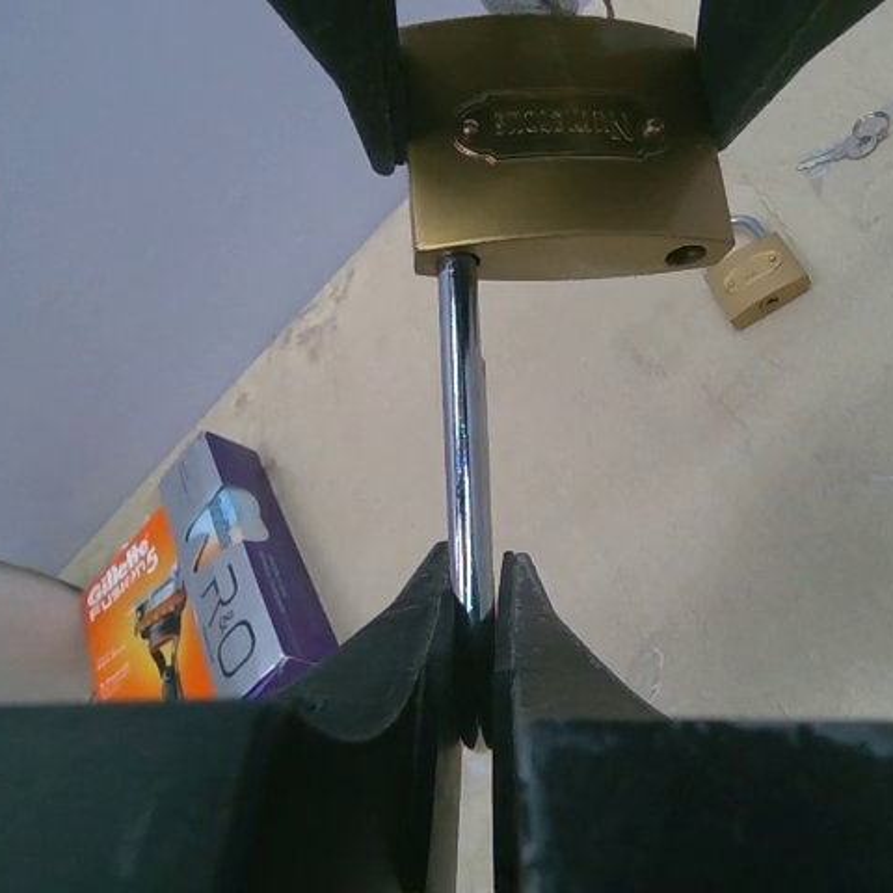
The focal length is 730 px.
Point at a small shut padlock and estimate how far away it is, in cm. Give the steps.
Location: (758, 278)
Edges: (712, 289), (785, 245)
Size in the image = √((785 − 712)² + (289 − 245)²) = 85 px
Real size ≈ 3.6 cm
Distance = focal length × real size ÷ size in the image = 730 × 3.6 ÷ 85 = 30.9 cm
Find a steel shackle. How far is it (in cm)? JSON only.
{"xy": [462, 428], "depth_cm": 12.2}
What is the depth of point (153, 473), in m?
0.546
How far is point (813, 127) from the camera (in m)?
0.346
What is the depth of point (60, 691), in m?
0.451
